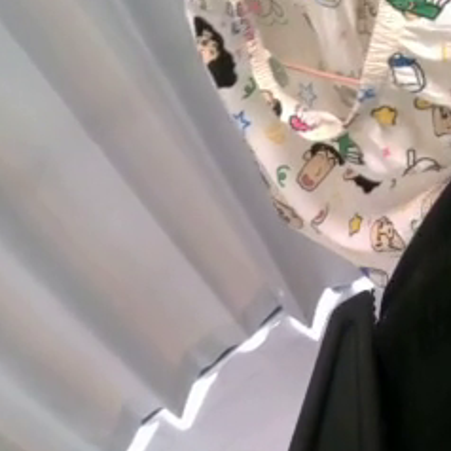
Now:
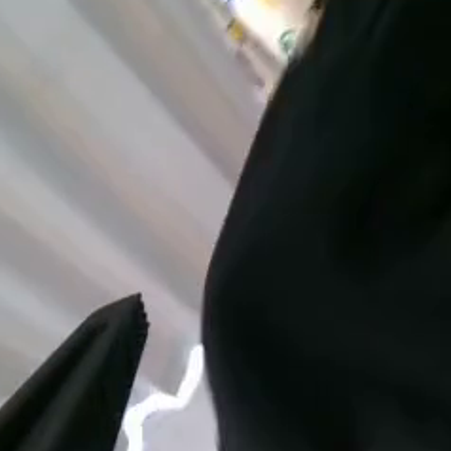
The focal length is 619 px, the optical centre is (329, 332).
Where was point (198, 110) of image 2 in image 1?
[175, 205]
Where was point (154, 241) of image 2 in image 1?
[120, 321]
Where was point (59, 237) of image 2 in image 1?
[28, 313]
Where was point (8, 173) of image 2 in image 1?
out of view
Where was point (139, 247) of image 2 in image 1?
[104, 326]
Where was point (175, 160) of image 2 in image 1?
[149, 247]
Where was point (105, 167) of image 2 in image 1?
[81, 251]
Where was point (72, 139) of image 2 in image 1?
[53, 223]
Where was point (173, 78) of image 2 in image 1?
[156, 175]
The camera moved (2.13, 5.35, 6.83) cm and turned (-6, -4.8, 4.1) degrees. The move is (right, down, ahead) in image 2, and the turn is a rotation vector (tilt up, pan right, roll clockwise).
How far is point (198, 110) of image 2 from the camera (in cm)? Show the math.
Same point in image 1: (175, 205)
Lens distortion: small
Corrected for the turn = (175, 205) rotated by (6, 4.8, -4.1) degrees = (215, 148)
Shift in y = 148 - 110 = 38 px
Pixels from centre = 148 - 332 = -184 px
Depth = (focal length * move down - pixels from centre * move ahead) / shift = (619 * 5.35 - (-184) * 6.83) / 38 = (3311.65 - (-1256.72)) / 38 = 4568.37 / 38 = 120.2 cm
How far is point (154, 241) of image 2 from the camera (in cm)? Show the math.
Same point in image 1: (120, 321)
Lens distortion: small
Corrected for the turn = (120, 321) rotated by (6, 4.8, -4.1) degrees = (173, 270)
Shift in y = 270 - 241 = 29 px
Pixels from centre = 270 - 332 = -62 px
Depth = (focal length * move down - pixels from centre * move ahead) / shift = (619 * 5.35 - (-62) * 6.83) / 29 = (3311.65 - (-423.46)) / 29 = 3735.11 / 29 = 128.8 cm
